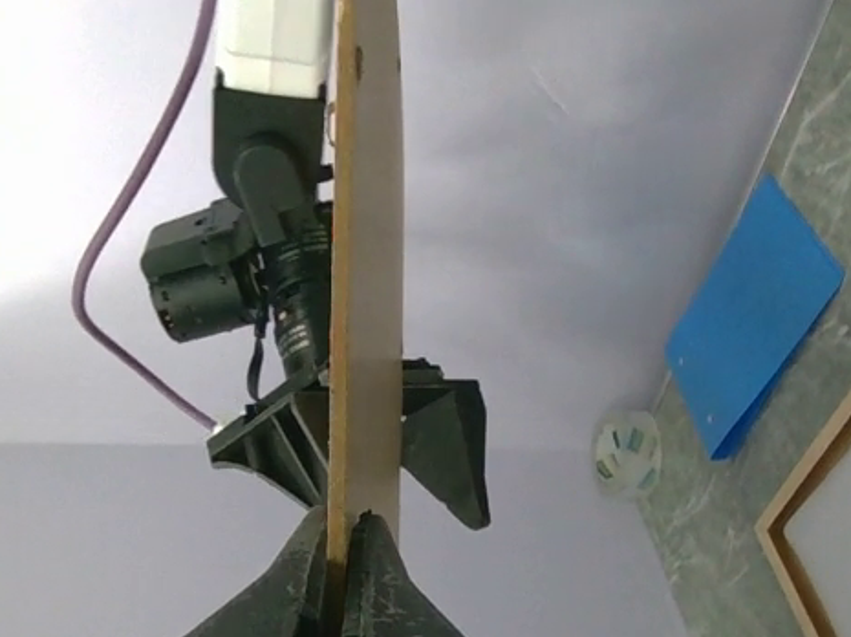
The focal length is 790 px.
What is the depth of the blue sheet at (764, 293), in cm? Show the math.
Real size ~ 22.3 cm
Edge pixels: (693, 418), (806, 222)
Size in the image = sqrt((806 - 693)**2 + (418 - 222)**2) = 226 px
Depth = focal length * real size / size in the image = 790 * 22.3 / 226 = 78.0 cm
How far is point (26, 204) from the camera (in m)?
0.765
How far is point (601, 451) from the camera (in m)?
1.018
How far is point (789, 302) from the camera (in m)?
0.689
